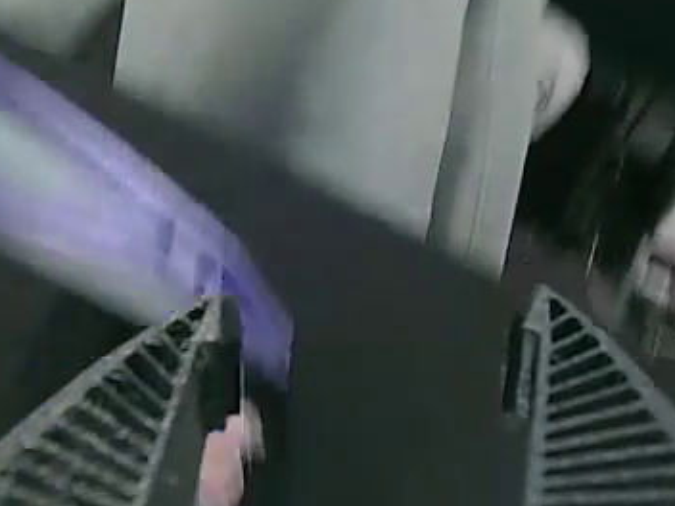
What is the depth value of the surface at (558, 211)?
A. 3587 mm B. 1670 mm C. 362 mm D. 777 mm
B
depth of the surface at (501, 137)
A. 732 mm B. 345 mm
A
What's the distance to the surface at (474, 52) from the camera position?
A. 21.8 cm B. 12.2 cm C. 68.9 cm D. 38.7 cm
C
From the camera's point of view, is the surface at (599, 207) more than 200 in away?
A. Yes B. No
B
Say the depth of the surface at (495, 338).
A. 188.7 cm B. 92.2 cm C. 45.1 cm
C
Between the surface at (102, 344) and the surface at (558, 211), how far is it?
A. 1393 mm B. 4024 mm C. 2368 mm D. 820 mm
A
